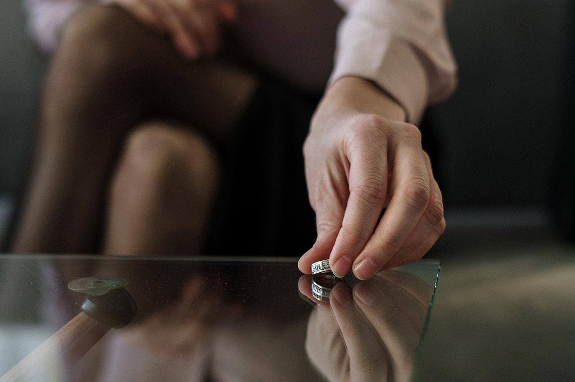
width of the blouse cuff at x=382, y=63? 0.097 meters
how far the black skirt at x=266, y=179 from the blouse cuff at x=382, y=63 0.216 meters
